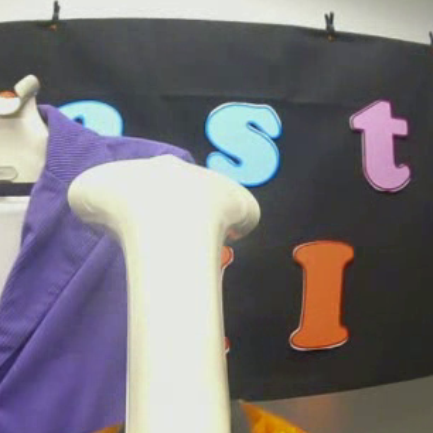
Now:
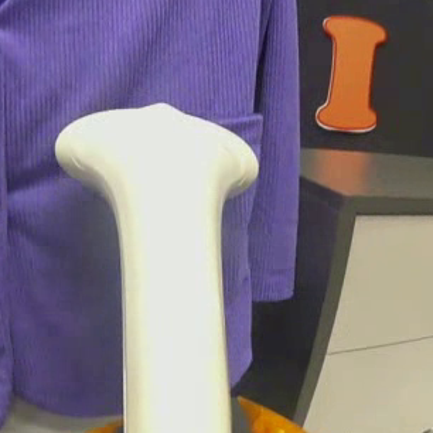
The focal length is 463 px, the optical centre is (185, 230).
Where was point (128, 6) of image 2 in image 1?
[83, 393]
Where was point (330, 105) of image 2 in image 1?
[303, 328]
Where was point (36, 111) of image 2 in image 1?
out of view
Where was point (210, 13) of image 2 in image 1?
hidden
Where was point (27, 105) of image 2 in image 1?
out of view
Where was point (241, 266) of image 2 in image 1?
out of view
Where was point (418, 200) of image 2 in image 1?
out of view
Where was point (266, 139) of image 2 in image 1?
out of view
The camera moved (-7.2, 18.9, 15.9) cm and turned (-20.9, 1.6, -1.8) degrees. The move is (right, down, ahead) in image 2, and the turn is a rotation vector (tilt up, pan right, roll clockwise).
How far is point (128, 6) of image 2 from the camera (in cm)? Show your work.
In image 1: (83, 393)
Lens distortion: too large to triangulate
Estimated depth: about 27.4 cm
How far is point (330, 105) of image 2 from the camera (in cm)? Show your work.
In image 1: (303, 328)
Lens distortion: too large to triangulate
Estimated depth: about 99.1 cm
